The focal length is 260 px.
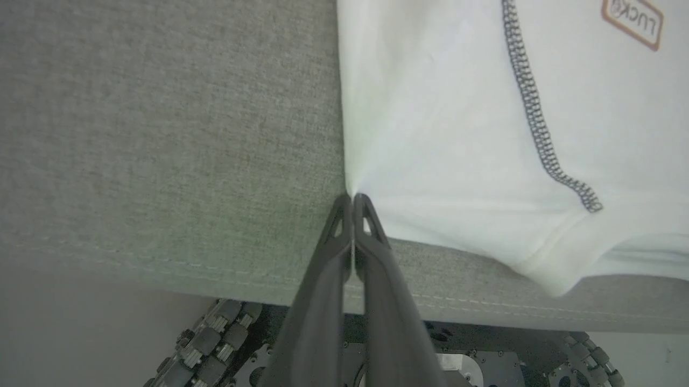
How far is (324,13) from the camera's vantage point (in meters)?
0.11

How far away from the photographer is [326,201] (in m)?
0.11

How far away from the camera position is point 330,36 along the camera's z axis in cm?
10.7
